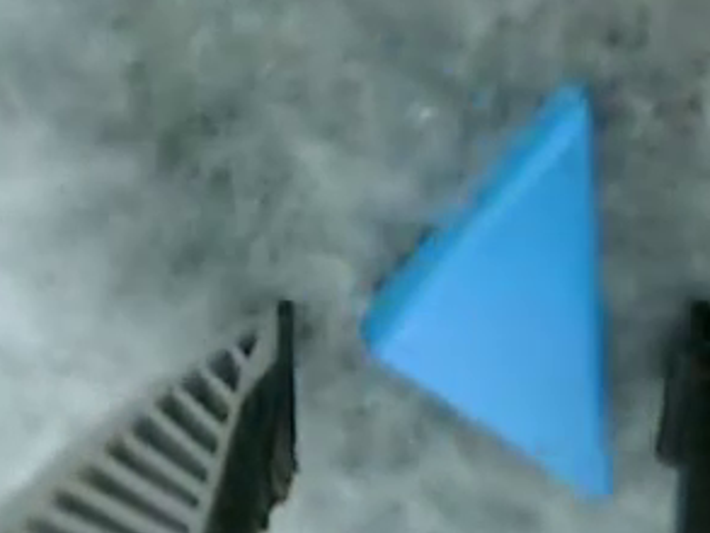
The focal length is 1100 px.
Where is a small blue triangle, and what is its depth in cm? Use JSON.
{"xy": [514, 306], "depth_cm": 11.4}
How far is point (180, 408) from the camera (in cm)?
10.3
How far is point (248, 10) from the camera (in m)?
0.109
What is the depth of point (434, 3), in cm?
10.8
